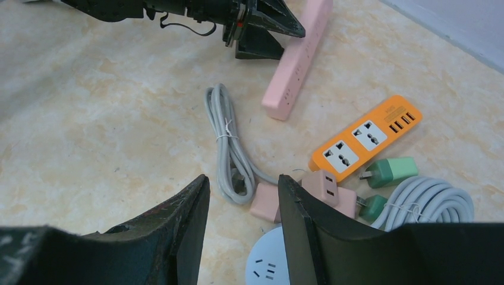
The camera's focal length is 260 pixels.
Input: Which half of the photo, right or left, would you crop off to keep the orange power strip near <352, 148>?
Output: Left
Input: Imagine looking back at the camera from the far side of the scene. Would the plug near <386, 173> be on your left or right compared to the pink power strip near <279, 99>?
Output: Left
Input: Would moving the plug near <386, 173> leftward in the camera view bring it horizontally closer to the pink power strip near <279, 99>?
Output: Yes
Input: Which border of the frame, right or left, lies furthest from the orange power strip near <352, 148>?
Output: Left
